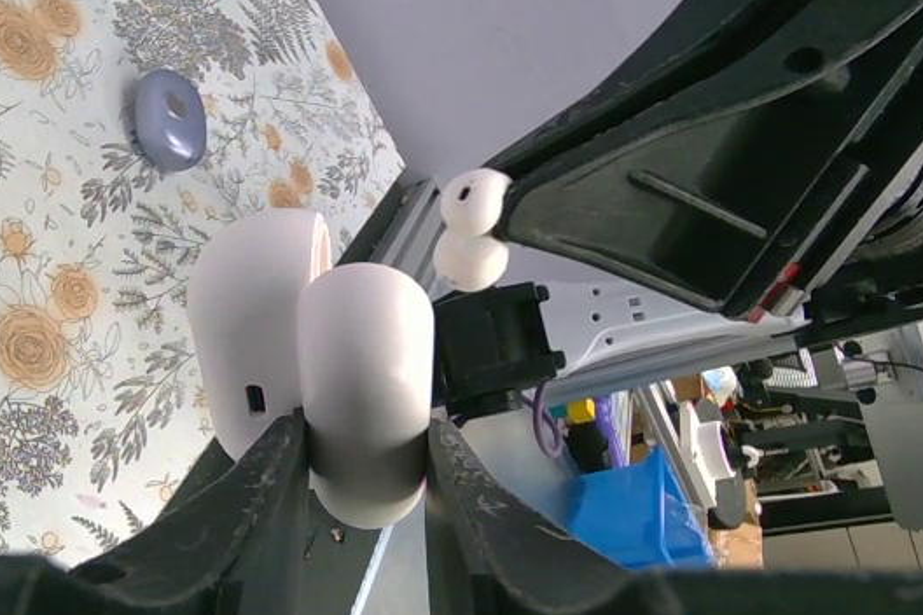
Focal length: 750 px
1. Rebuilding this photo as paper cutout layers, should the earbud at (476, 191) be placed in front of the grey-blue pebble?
Yes.
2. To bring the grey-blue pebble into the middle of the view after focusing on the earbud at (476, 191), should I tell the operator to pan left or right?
Left.
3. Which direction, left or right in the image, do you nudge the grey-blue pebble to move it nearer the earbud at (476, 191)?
Right.
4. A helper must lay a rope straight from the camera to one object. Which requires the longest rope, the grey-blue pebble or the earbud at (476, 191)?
The grey-blue pebble.
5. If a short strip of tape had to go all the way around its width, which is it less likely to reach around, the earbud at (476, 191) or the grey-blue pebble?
The grey-blue pebble.
